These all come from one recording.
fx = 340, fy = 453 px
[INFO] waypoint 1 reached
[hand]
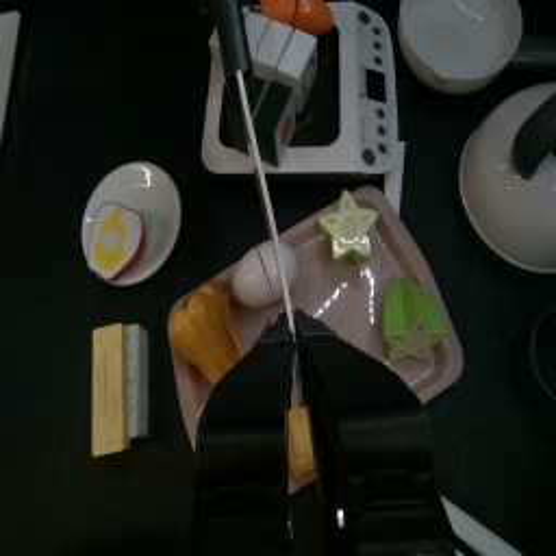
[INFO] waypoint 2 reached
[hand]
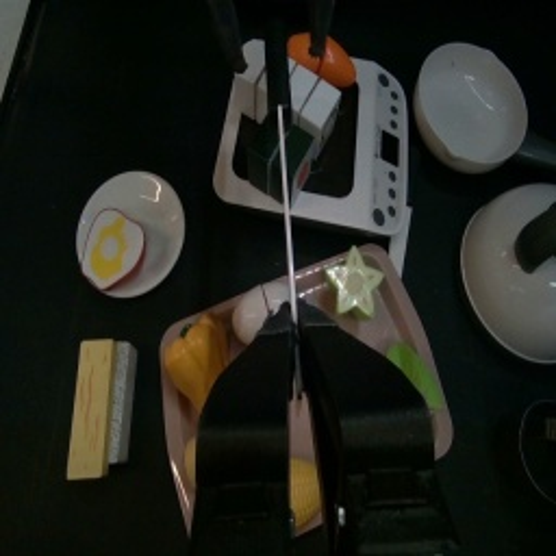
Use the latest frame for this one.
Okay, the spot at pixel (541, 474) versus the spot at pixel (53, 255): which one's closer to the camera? The spot at pixel (541, 474).
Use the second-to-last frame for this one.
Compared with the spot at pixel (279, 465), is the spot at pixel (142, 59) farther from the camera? Yes.
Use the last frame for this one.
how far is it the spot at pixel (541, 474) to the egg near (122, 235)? 14 inches.
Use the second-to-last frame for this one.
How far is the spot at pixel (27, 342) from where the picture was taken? 12 inches.
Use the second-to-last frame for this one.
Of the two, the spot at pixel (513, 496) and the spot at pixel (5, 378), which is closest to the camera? The spot at pixel (513, 496).
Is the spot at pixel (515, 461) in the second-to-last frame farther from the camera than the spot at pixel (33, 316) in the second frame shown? No.
